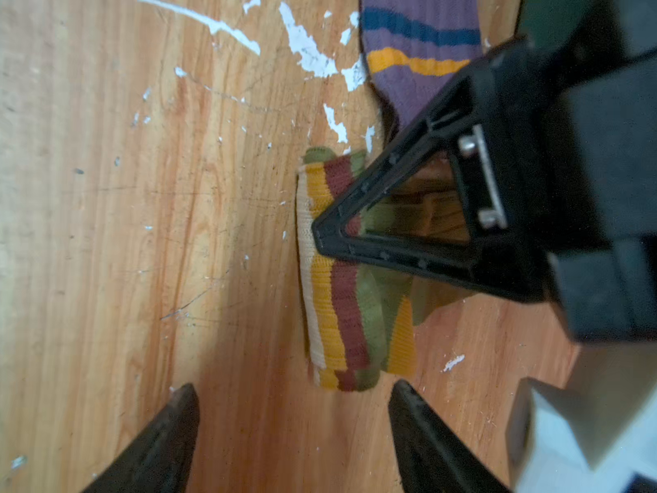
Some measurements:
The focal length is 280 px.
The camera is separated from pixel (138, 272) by 0.10 metres.
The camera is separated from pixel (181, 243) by 0.11 metres.
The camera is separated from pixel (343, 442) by 0.19 metres.
